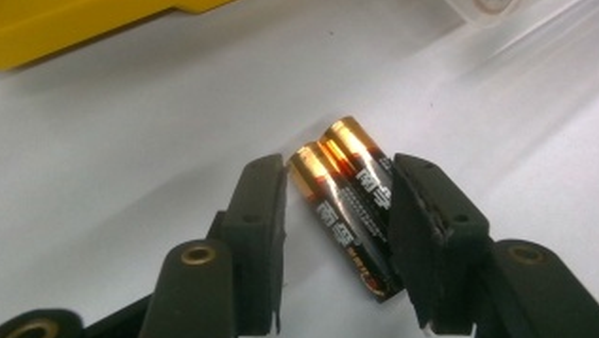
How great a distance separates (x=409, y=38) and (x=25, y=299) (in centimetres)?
15.6

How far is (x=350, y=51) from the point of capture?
0.516 ft

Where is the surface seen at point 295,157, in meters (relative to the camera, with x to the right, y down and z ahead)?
(-0.001, -0.004, 0.128)

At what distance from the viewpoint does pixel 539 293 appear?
0.199ft

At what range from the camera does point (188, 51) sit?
14.9 cm

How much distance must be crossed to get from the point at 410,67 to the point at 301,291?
0.094m

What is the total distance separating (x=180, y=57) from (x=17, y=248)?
0.260 feet

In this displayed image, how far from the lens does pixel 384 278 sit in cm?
11.5

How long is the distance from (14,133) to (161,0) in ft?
0.211

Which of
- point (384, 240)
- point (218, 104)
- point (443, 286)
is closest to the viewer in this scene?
point (443, 286)

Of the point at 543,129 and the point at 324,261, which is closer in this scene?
the point at 324,261

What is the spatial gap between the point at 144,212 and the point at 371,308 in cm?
7.3

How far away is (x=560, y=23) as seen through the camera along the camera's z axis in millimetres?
177

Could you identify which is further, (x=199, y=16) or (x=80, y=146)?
(x=199, y=16)

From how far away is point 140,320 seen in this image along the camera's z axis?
0.220ft

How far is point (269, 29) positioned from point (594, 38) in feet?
0.461

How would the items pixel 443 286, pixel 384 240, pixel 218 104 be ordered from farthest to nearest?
pixel 218 104
pixel 384 240
pixel 443 286

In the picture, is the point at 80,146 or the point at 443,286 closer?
the point at 443,286

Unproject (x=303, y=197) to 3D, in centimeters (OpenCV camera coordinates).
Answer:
(0.1, 0.9, 13.1)

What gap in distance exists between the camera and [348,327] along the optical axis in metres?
0.117

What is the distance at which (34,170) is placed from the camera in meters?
0.124

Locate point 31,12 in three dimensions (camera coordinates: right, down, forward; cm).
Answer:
(-7.9, -4.6, 11.9)

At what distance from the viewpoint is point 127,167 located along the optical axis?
0.128 m
